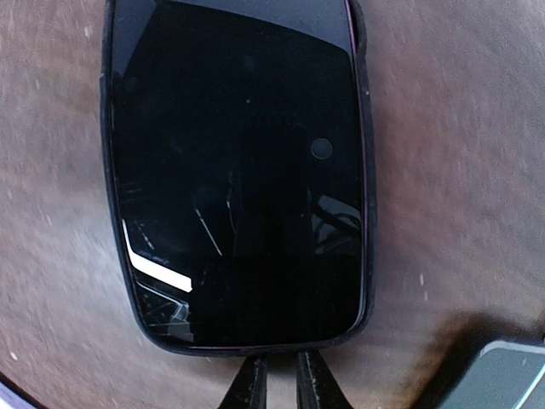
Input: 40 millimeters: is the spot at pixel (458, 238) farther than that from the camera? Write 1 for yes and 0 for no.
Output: 1
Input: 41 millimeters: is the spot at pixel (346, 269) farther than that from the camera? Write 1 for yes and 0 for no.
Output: 1
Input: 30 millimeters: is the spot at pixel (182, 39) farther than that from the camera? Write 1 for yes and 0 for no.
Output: 1
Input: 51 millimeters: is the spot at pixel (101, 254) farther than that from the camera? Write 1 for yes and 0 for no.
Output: 1
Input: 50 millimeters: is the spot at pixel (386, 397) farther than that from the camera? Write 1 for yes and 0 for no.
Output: 1
